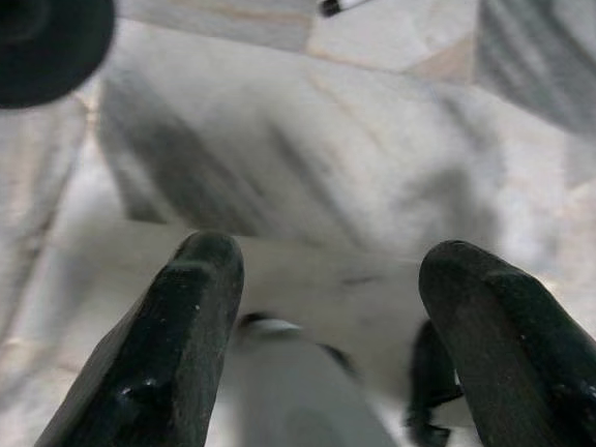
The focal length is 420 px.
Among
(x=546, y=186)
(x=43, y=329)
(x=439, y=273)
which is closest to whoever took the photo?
(x=439, y=273)

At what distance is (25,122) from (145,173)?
0.619ft

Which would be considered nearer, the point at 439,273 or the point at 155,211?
the point at 439,273

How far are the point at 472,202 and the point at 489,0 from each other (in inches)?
14.52

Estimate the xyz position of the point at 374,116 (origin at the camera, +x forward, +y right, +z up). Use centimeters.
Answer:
(68.3, 12.4, 17.5)

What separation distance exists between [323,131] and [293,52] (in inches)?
5.50

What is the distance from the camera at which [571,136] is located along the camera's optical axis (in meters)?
0.738

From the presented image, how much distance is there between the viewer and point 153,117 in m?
0.640

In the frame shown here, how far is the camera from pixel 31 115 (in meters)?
0.621

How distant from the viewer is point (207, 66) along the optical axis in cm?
65.7

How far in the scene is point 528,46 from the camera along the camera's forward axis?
0.740 m

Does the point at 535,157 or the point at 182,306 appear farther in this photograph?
the point at 535,157

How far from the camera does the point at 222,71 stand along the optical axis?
2.161 feet

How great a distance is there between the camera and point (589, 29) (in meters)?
0.764

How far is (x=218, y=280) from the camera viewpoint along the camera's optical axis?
7.7 centimetres

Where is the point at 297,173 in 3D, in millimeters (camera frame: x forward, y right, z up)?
(657, -1, 79)

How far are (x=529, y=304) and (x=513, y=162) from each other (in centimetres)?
73.6

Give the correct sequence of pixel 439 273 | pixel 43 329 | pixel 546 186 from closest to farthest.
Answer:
pixel 439 273, pixel 43 329, pixel 546 186

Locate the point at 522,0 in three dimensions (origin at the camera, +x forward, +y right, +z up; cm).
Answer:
(74.8, 40.6, 40.4)

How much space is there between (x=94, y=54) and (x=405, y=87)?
489 millimetres

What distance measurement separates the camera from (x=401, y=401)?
0.637 meters

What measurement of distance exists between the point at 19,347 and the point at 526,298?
2.262 feet

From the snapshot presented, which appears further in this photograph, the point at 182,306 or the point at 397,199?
the point at 397,199
